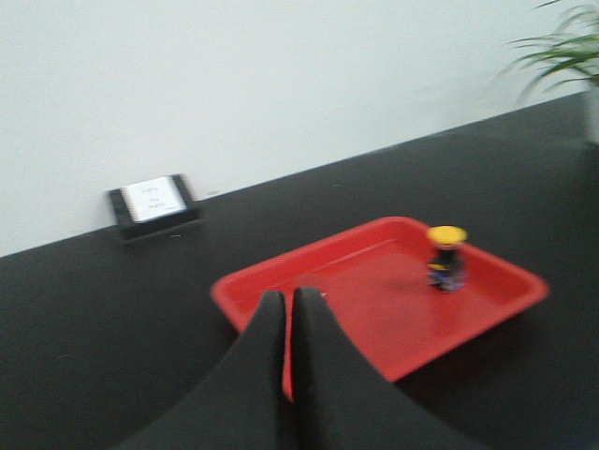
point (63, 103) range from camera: 31 in
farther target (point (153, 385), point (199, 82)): point (199, 82)
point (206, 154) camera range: 37 in
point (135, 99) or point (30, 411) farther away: point (135, 99)
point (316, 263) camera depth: 26 in
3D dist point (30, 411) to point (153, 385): 5 in
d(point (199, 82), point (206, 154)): 6 in
